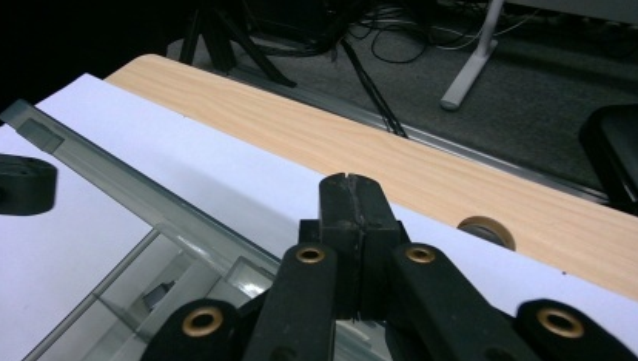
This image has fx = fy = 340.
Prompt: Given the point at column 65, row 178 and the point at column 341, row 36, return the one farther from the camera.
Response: the point at column 341, row 36

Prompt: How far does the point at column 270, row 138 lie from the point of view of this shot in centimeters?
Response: 39.0cm

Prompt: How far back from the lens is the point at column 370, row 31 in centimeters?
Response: 165.0cm

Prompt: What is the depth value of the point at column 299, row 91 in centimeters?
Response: 141.6cm

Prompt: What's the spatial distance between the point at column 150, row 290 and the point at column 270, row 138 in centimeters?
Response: 20.2cm

